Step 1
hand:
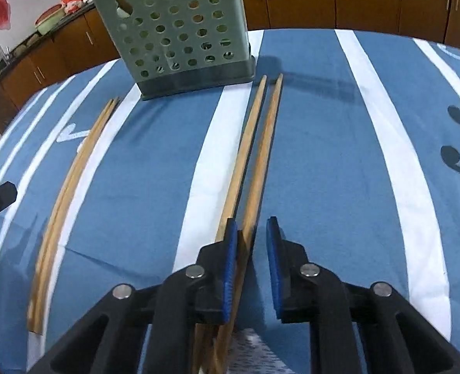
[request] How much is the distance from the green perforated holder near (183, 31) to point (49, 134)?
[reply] 25.3 centimeters
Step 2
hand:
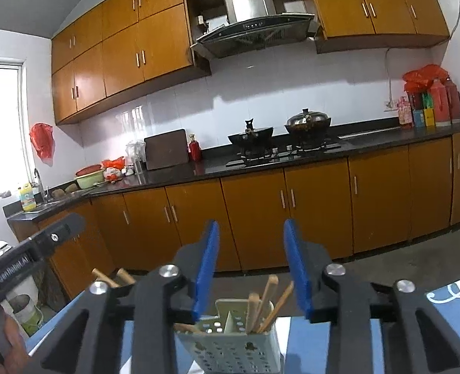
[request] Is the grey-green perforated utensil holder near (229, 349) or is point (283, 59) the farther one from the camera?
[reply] Point (283, 59)
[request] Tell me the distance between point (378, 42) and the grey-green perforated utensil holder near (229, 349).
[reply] 198.0 centimeters
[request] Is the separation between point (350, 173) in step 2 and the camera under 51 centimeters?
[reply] No
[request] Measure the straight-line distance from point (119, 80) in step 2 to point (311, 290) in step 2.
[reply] 196.7 centimeters
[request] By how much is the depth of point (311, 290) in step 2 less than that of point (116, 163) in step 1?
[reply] 11.6 centimeters
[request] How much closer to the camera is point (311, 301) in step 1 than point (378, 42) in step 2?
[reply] 121.4 centimeters
